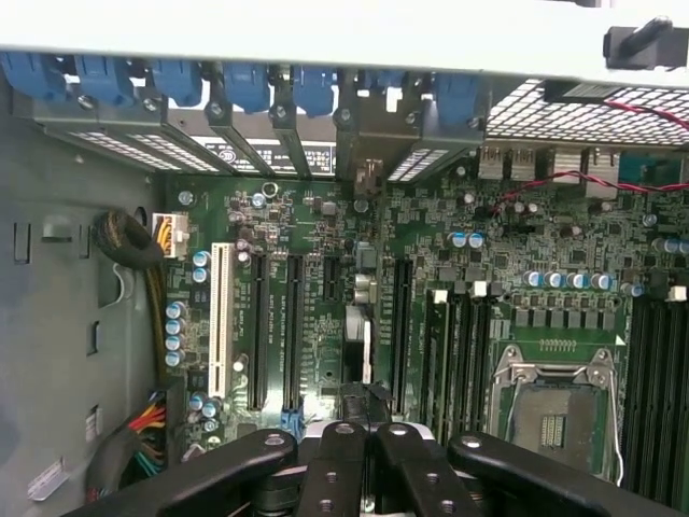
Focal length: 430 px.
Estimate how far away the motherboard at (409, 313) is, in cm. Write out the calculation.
Actual size: about 28.6 cm
Edge pixels: (168, 294), (651, 333)
Apparent size = sqrt((651 - 168)^2 + (333 - 294)^2) = 485 px
Distance from the camera = focal length * actual size / apparent size = 430 * 28.6 / 485 = 25.4 cm
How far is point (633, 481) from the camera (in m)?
0.254
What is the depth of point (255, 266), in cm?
23.8
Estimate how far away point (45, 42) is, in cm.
9.1
